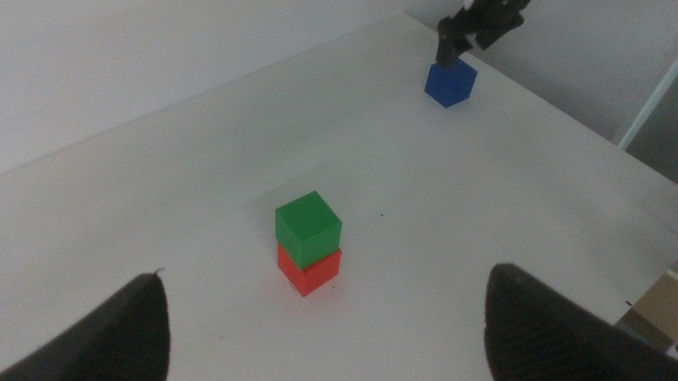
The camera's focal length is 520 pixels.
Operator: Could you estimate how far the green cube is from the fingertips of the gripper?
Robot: It measures 0.400 meters.
